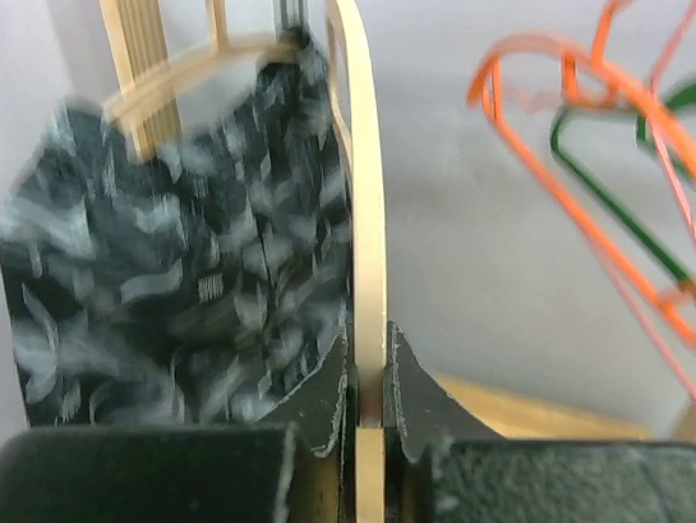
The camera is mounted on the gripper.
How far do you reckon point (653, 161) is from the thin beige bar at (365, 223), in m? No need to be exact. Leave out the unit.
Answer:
0.48
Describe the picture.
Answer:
A dark gripper holds a pale beige hanger-like piece, with a dark patterned fabric item on the left and orange and green hangers on the right.
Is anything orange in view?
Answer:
Yes, on the right side.
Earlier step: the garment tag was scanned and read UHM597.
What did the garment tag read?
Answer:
The garment tag read UHM597.
